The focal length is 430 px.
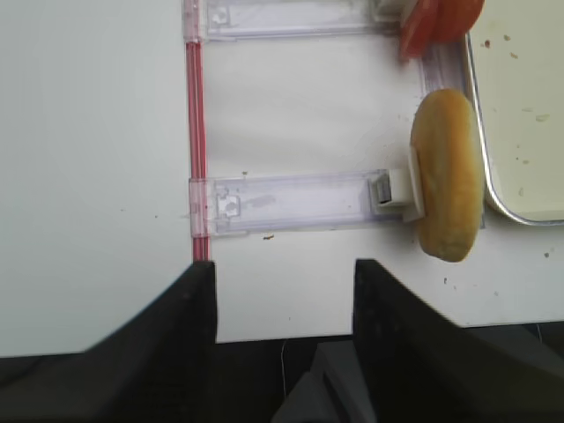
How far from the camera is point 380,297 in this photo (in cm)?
9.3

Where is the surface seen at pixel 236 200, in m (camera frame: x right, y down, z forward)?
(-0.031, 0.006, 0.289)

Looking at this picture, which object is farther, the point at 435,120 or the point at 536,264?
the point at 536,264

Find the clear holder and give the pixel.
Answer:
[291,198]

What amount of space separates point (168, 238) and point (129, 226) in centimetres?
2.6

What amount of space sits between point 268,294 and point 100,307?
10.7cm

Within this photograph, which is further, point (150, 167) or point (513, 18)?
point (513, 18)

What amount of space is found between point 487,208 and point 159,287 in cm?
22.3

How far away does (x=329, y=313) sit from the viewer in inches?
11.01

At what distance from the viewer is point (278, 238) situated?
28.6 cm

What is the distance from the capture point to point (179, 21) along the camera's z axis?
30.7 centimetres

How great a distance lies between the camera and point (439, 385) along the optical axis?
0.202ft

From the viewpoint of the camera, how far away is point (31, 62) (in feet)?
0.98

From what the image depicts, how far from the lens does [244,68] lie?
11.96 inches

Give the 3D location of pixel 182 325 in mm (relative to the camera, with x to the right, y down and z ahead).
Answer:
(-20, 27, 86)

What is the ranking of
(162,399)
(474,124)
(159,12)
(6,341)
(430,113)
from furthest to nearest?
(159,12) → (6,341) → (430,113) → (474,124) → (162,399)

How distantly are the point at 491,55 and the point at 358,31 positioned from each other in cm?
9.6

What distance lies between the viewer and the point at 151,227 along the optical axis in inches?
11.19
